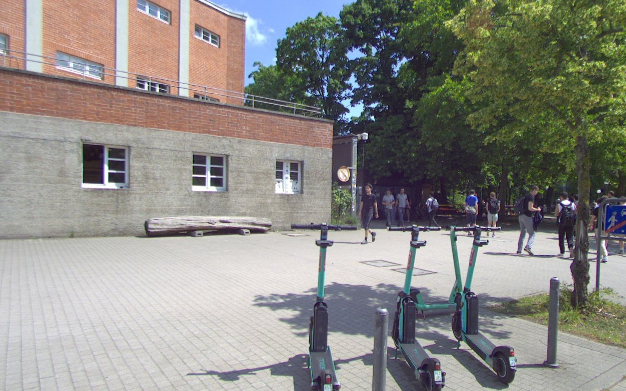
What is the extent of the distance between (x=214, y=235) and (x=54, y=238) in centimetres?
405

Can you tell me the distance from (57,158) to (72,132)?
769mm

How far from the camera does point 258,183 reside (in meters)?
14.8

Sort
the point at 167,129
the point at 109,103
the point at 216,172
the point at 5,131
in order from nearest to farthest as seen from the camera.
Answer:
the point at 5,131, the point at 109,103, the point at 167,129, the point at 216,172

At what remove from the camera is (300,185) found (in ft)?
52.7

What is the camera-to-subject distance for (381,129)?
26.2 meters

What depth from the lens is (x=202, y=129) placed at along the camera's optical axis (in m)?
13.8

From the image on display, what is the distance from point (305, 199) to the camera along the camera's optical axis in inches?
628

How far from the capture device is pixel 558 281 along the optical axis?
25.0ft

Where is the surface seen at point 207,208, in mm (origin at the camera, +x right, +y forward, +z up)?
(-3367, 13873, -399)

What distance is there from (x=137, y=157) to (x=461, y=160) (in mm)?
19601

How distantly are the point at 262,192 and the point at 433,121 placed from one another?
32.1ft

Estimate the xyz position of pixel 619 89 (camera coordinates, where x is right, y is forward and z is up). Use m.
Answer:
(4.12, 5.41, 1.37)

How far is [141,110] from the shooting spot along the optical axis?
12.8 m

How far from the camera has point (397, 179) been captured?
2860cm

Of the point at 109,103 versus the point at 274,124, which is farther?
the point at 274,124

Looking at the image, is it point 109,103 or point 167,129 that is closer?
point 109,103

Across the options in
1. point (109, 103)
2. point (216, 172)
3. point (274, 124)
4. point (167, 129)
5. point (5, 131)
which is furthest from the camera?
point (216, 172)

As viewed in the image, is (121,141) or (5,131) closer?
(5,131)

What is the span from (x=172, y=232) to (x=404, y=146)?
52.9 feet

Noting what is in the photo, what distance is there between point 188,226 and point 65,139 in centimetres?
385

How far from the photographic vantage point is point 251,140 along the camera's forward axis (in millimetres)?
14680

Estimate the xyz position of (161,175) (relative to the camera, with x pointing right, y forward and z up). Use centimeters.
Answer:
(-452, 1310, 58)
